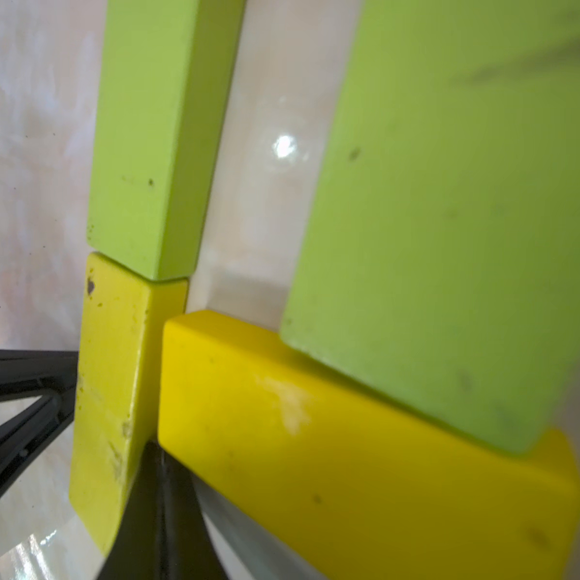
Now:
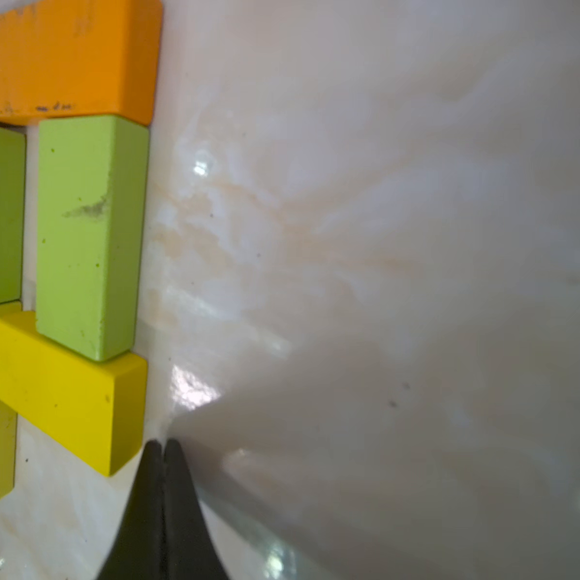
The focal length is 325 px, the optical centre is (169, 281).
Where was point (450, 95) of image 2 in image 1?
out of view
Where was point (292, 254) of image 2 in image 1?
out of view
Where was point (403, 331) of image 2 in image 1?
out of view
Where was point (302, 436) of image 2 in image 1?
out of view
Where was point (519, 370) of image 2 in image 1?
out of view
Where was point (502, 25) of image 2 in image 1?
out of view
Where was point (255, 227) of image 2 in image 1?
out of view
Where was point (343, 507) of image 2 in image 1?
out of view
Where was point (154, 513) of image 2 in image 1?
on the gripper
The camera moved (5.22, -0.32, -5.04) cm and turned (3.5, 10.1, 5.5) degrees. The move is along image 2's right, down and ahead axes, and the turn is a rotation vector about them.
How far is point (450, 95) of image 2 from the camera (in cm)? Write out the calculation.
Same point in image 1: out of view, so can't triangulate
Estimated depth ≈ 5.5 cm
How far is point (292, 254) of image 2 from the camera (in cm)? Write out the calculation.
Same point in image 1: out of view, so can't triangulate
Estimated depth ≈ 7.2 cm
